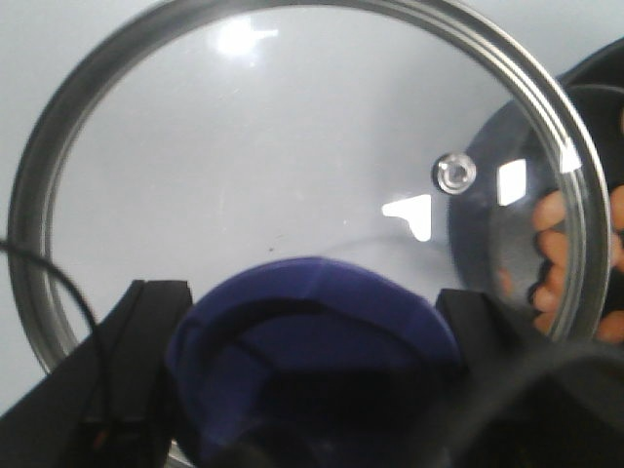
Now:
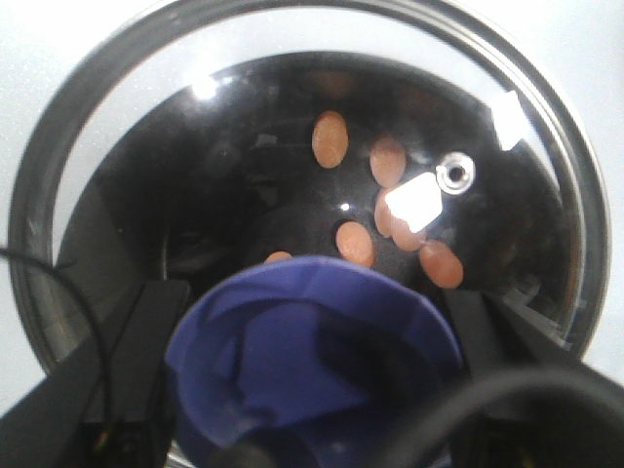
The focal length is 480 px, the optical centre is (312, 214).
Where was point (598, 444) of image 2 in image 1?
on the gripper
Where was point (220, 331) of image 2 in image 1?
moved
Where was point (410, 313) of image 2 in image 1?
on the gripper
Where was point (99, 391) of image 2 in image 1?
on the gripper
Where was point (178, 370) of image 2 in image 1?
moved
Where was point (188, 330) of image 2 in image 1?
moved
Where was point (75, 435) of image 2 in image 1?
on the gripper
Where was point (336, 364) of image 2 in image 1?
moved
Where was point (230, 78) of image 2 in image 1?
out of view
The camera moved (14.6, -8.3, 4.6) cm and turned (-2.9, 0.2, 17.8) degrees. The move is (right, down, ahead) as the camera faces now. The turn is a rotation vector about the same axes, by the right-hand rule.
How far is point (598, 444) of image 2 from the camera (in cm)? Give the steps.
Same point in image 1: it moves with the camera, so can't triangulate
Estimated depth ≈ 6.9 cm
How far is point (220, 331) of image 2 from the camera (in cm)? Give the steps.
Same point in image 1: it moved, so can't triangulate
Estimated depth ≈ 8.5 cm
